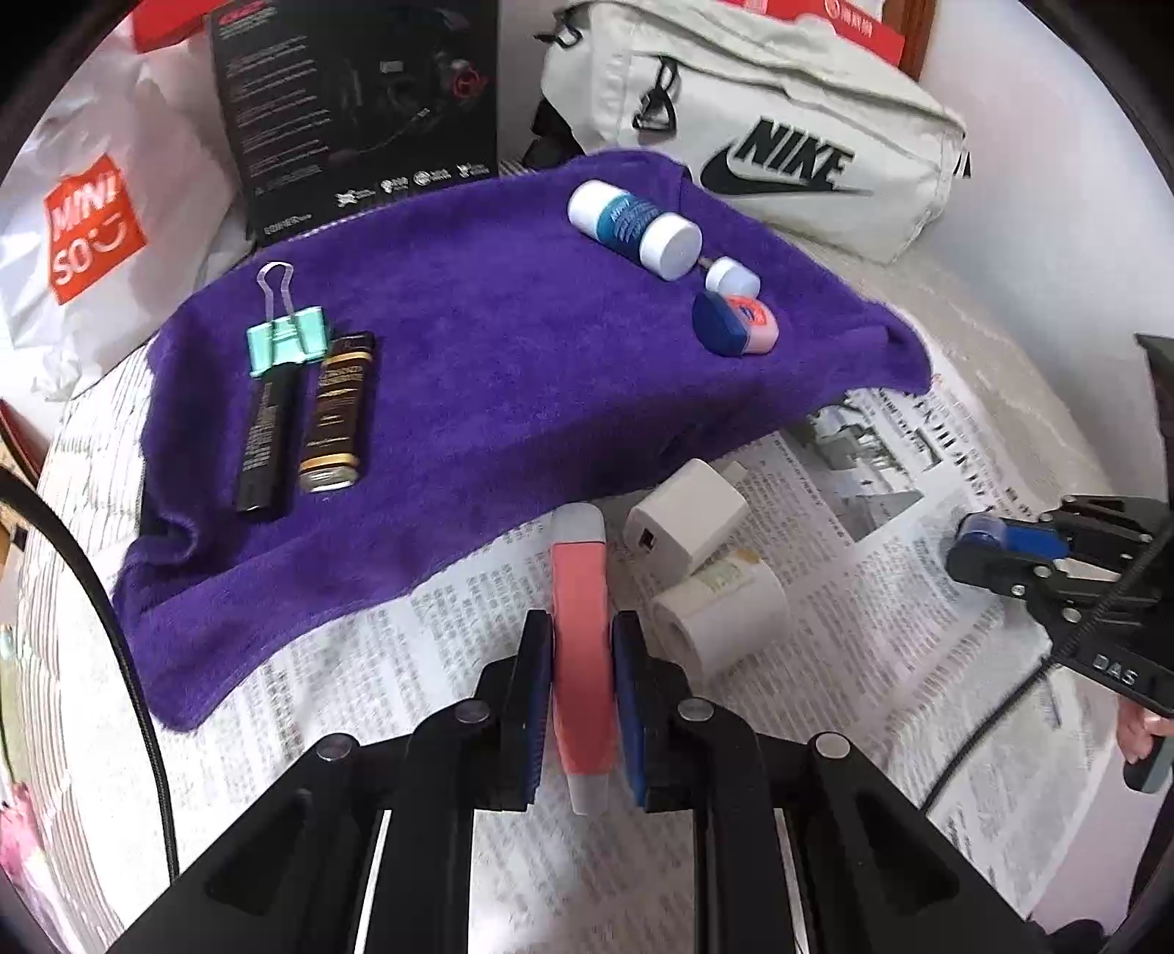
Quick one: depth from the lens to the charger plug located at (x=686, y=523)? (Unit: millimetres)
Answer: approximately 126 mm
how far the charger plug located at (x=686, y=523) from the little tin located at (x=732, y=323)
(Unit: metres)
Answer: approximately 0.108 m
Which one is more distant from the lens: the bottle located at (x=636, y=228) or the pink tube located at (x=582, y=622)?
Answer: the bottle
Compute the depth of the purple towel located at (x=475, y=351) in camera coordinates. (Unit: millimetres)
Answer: approximately 186 mm
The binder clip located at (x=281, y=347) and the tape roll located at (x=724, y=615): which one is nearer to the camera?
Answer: the tape roll
